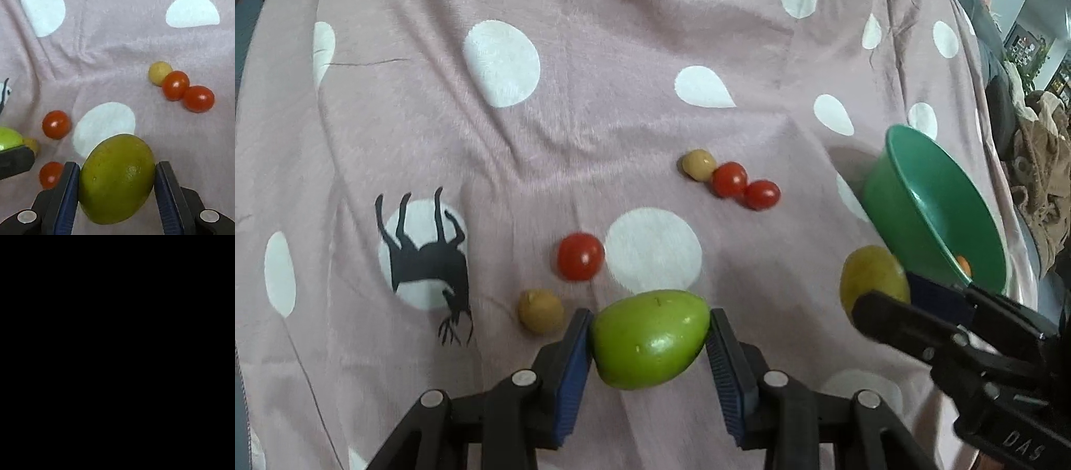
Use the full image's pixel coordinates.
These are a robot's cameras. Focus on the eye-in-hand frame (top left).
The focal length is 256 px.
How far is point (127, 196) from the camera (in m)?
0.108
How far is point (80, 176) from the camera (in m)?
0.117
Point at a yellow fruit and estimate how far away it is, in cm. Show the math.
Pixel: (159, 72)
Opposite edges: (150, 82), (165, 62)
Apparent size = sqrt((165 - 150)^2 + (82 - 62)^2) = 25 px
True size ≈ 2.7 cm
Depth = focal length * true size / apparent size = 256 * 2.7 / 25 = 27.6 cm
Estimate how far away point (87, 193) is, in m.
0.111
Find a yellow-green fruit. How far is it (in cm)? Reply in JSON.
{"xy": [118, 183], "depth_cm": 10.9}
